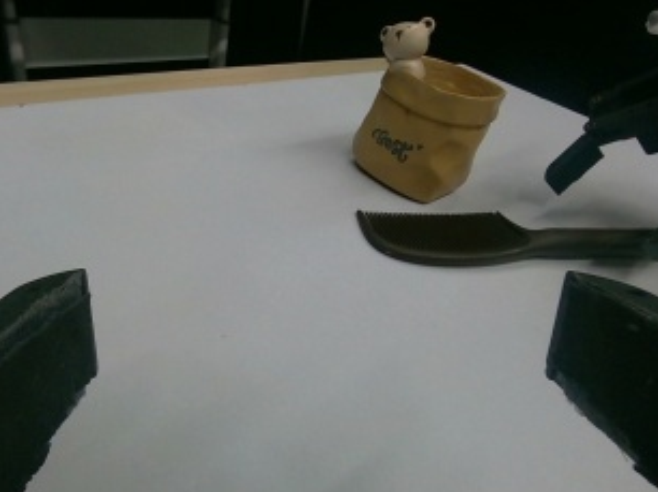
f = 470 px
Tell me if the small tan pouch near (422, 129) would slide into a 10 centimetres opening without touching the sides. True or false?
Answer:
True
